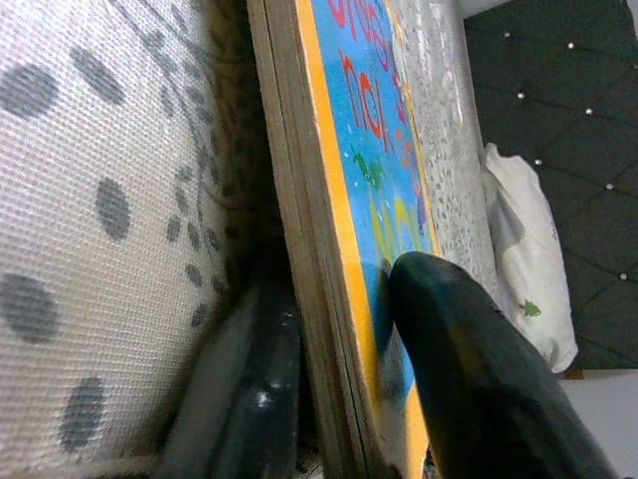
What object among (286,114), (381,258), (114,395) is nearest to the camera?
(114,395)

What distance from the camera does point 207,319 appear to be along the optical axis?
0.08 meters

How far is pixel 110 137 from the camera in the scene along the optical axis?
63 millimetres

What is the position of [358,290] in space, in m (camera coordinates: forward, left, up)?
(0.080, -0.007, -0.010)

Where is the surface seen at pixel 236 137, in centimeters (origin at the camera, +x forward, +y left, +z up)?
(9.5, 2.0, 2.4)

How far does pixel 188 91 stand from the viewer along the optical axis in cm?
8.2

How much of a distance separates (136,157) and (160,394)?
0.04 m

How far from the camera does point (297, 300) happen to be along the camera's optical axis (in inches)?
3.05

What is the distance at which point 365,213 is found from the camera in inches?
3.82

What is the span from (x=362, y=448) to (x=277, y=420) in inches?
0.81

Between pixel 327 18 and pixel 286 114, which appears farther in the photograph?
pixel 327 18

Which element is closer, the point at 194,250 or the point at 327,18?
the point at 194,250

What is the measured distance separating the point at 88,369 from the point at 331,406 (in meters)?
0.04

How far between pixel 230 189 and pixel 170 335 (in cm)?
3.6

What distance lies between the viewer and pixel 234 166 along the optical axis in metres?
0.09

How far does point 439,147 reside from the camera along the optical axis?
336 mm

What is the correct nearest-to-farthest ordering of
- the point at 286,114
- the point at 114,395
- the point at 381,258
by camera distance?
the point at 114,395, the point at 286,114, the point at 381,258

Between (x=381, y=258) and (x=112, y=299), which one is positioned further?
(x=381, y=258)

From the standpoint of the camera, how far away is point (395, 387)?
9.0 centimetres

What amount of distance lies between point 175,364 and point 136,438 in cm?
1.2

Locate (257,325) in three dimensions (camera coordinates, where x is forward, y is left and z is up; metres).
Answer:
(0.069, 0.011, -0.015)

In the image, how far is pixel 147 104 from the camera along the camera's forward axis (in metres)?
0.07
